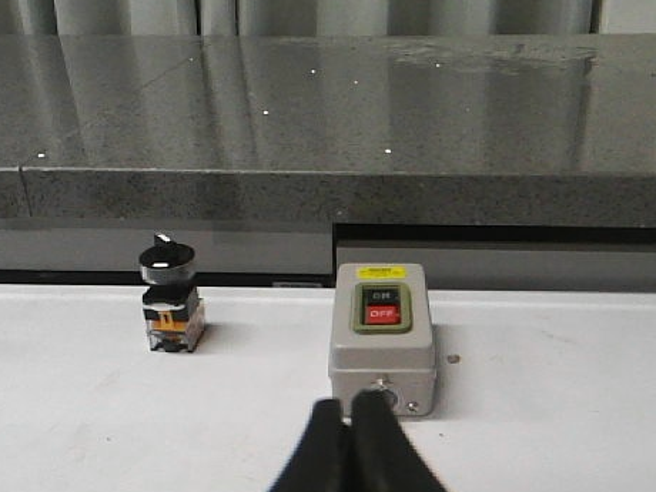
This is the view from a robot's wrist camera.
I'd like the distance from the camera to the spot at x=569, y=278. [centimetres] Round it.

~53cm.

distance from camera to the spot at x=344, y=328? [centimetres] Round it.

~40cm.

So how far away from us is the spot at x=431, y=414 in this picture? [centimetres] Round it.

~40cm.

Which is the closer of the two, the spot at x=622, y=13 or the spot at x=29, y=370?

The spot at x=29, y=370.

Depth of the spot at x=164, y=462 from the viewer? [centimetres] Round it.

~37cm.

